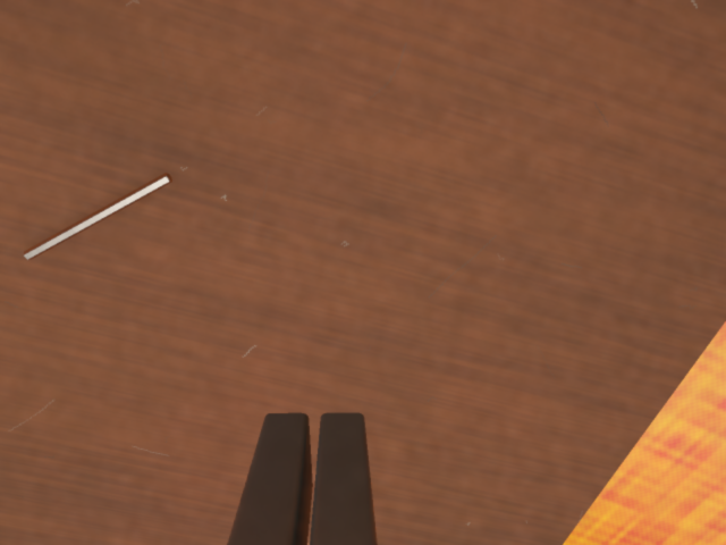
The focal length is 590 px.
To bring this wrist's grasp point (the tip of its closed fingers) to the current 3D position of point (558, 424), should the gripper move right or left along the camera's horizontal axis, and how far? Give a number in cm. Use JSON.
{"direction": "right", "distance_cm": 8.7}

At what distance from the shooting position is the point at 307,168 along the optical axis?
0.594 feet

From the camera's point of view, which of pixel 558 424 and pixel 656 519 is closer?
pixel 558 424

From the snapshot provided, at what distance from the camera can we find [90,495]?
250mm

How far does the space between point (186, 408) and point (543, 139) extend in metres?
0.16

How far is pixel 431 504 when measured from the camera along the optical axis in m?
0.26

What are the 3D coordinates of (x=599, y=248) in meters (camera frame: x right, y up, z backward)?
(0.078, 0.008, -0.195)

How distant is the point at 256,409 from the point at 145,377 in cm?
4.3

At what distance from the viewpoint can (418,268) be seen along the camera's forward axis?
0.651 feet

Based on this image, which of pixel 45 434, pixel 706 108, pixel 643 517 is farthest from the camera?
pixel 643 517

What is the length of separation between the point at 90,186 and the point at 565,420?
0.624 ft

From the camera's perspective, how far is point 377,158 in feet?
0.59

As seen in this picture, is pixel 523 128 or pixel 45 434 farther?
pixel 45 434

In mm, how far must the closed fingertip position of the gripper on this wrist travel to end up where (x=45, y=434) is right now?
156

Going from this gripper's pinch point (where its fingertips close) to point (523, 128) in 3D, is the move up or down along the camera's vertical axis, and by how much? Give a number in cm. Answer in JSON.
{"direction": "up", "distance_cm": 8.2}

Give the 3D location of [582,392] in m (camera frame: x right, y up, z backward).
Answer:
(0.083, -0.045, -0.226)

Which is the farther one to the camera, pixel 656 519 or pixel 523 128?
pixel 656 519

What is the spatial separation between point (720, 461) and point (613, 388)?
68 millimetres

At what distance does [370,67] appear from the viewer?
167 mm

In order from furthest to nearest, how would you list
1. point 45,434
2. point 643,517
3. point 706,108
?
point 643,517
point 45,434
point 706,108

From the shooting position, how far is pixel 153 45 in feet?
0.54

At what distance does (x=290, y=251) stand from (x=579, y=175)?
0.09 m

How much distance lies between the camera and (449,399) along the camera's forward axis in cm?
22.6

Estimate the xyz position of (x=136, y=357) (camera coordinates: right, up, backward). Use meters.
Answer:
(-0.082, -0.031, -0.215)

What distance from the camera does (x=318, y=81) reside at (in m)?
0.17

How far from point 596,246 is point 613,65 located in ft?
0.19

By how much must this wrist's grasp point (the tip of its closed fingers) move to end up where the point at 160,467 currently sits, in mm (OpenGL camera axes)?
(-72, -40, -113)
